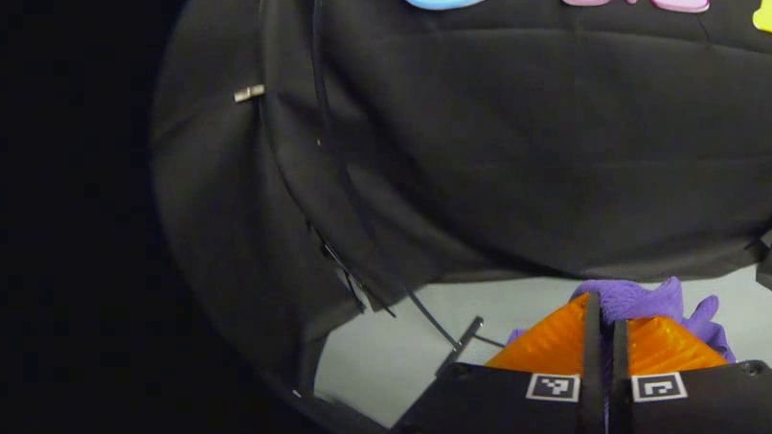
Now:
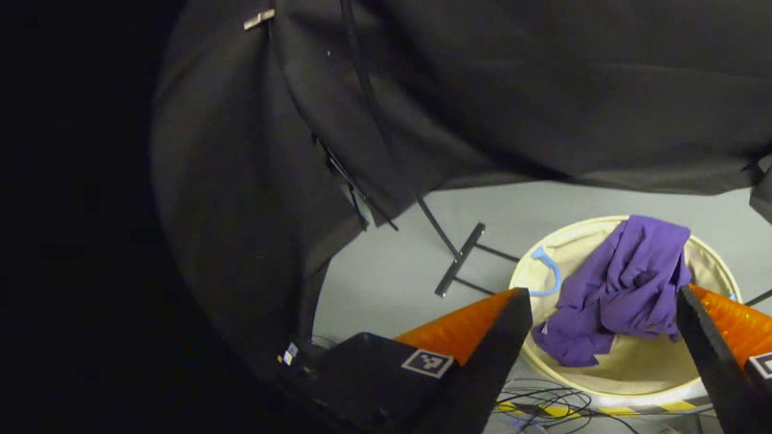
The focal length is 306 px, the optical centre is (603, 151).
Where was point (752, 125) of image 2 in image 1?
[750, 203]
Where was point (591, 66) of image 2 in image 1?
[578, 163]
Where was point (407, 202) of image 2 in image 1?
[403, 293]
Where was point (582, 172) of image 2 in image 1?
[580, 268]
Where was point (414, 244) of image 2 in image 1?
[412, 331]
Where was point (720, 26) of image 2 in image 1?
[705, 108]
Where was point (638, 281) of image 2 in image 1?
hidden
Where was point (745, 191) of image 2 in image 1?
[750, 268]
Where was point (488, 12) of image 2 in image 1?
[471, 111]
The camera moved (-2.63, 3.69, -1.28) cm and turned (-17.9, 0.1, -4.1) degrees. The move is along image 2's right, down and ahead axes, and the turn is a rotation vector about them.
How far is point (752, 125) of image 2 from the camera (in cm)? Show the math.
In image 1: (750, 203)
Lens distortion: too large to triangulate
Estimated depth: about 95.4 cm
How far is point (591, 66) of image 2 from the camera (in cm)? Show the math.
In image 1: (578, 163)
Lens distortion: too large to triangulate
Estimated depth: about 72.0 cm
